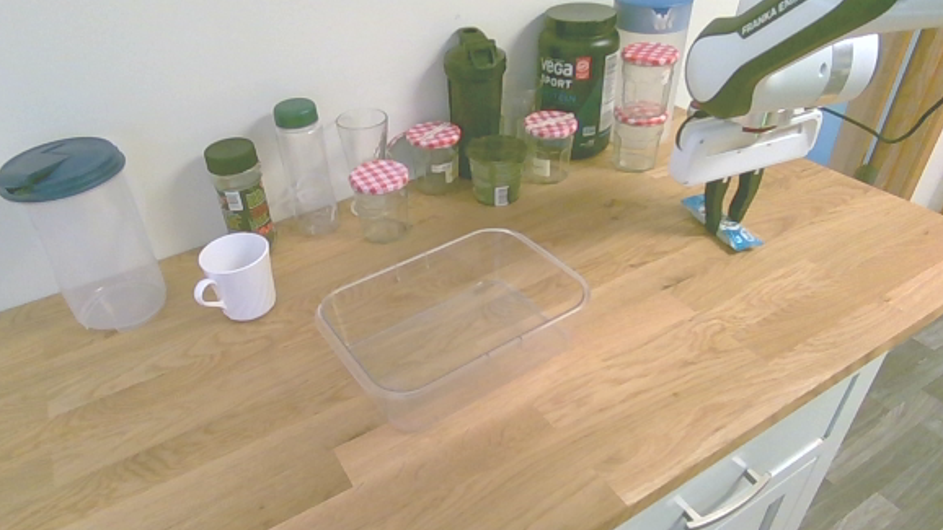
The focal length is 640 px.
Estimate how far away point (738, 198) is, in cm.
85.5
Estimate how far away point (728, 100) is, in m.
0.615
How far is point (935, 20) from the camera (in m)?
0.455
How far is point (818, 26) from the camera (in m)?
0.499
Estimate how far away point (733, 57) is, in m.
0.591
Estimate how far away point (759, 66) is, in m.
0.565
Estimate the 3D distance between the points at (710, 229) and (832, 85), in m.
0.288
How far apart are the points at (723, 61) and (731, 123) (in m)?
0.175
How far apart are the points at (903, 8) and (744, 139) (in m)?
0.332
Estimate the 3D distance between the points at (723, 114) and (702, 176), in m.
0.168
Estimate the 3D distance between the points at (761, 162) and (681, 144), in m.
0.122
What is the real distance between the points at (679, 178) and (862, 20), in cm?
32.0
